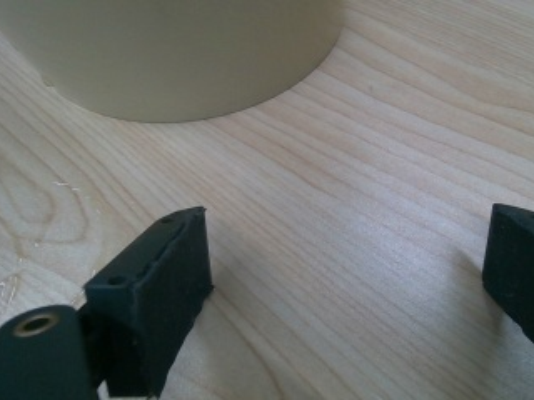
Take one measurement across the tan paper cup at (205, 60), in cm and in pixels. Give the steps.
Physical span: about 9.7 cm
Edge pixels: (30, 60), (321, 60)
Span in the image = 321 - 30 = 291 px
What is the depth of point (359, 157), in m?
0.123
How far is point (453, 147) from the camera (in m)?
0.125
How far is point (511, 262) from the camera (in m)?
0.079
